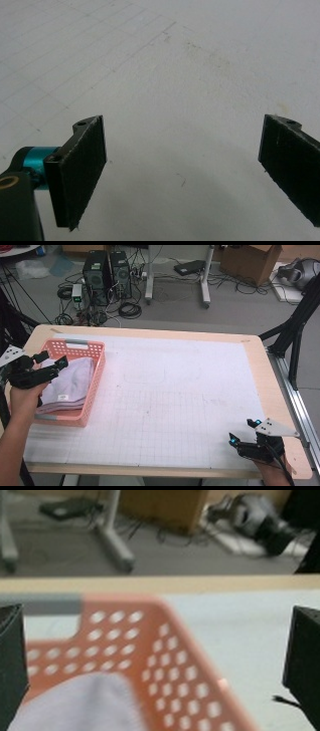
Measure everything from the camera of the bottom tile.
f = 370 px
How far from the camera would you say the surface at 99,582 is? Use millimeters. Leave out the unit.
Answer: 467
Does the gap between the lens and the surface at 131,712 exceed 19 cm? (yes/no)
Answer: yes
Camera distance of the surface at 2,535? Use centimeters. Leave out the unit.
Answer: 164.6
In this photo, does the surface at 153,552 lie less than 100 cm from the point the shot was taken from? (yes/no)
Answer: no
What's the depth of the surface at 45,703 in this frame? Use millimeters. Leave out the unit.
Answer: 262
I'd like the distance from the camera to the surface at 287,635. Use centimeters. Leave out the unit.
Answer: 45.9
